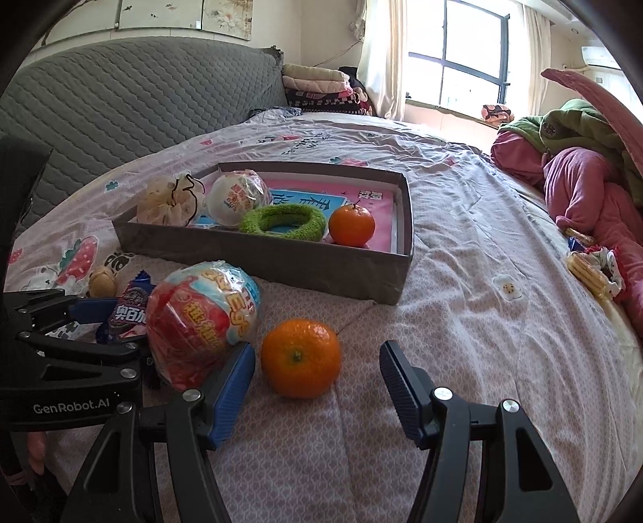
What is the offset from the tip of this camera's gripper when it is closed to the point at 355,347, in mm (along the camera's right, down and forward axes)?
(19, 1, 6)

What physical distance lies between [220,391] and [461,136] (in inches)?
120.65

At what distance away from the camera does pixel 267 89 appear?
1.26 meters

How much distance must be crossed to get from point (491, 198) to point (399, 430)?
44.2 centimetres

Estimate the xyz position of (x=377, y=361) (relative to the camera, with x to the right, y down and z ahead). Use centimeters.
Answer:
(3.2, 4.4, 12.8)

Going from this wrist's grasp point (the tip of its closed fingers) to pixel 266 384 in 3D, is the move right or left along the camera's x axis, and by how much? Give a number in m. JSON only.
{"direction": "left", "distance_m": 0.028}

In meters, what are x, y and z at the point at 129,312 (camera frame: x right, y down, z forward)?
(-0.123, 0.020, 0.125)

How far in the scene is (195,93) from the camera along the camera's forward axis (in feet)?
2.50

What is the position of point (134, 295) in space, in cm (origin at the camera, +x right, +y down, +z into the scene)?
(-12.5, 1.0, 13.3)

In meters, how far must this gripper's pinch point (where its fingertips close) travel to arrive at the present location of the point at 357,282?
0.05

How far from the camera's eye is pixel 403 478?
0.08 m

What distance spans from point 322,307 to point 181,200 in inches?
8.22

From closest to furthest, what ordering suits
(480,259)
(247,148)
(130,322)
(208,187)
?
(130,322) < (480,259) < (208,187) < (247,148)

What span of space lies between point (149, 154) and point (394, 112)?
233.3 cm

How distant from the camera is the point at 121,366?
77 millimetres

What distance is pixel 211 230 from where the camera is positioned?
16.3 centimetres

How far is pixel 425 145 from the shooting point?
0.62 metres

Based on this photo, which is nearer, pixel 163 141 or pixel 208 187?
pixel 208 187

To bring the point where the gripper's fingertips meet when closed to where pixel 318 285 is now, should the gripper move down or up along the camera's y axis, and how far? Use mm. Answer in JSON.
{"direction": "up", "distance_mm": 34}

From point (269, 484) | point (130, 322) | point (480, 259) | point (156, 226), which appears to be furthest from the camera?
point (480, 259)

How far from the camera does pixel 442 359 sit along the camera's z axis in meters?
0.12

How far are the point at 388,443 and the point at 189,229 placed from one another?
0.19m

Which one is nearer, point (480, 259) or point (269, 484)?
point (269, 484)

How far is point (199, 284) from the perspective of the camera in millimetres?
108

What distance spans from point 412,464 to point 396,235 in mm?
182

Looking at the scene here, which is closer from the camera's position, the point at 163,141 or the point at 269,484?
the point at 269,484

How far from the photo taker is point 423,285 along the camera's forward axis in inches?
6.95
